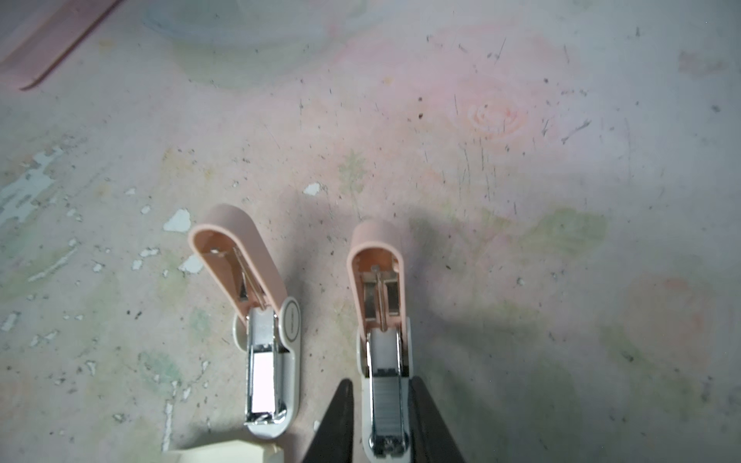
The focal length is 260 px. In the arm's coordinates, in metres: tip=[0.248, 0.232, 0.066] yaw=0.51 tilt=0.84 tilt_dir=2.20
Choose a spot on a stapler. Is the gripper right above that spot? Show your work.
Stapler: at (225, 240)
Spot straight below the gripper: (374, 391)
Error right in the picture ~ -0.064 m
Error up in the picture ~ 0.055 m
Picture right, in the arm's axes = (cos(yaw), sin(yaw)) = (cos(0.51), sin(0.51)) = (0.873, 0.488)
Picture up, in the arm's axes = (-sin(yaw), cos(yaw)) = (-0.488, 0.873)
Move = error right * picture right + error up * picture up = -0.064 * (0.873, 0.488) + 0.055 * (-0.488, 0.873) = (-0.083, 0.017) m
New position = tip + move = (0.248, 0.232) + (-0.083, 0.017) = (0.165, 0.249) m
Length of the move = sqrt((-0.083)**2 + 0.017**2) = 0.085 m
Lined up (within 0.02 m)? 0.085 >= 0.02, so no
